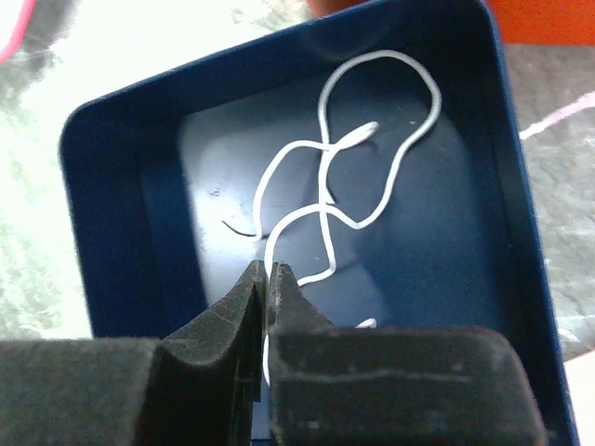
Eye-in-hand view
The scene depth at the surface at 8,122 is 263 millimeters.
In this photo, of the surface at 588,122 and the surface at 54,151, the one closer to the camera is the surface at 588,122.
The surface at 337,139 has a depth from the camera of 199 millimeters.
From the viewpoint of this photo, the surface at 248,214 is 216 millimeters away.
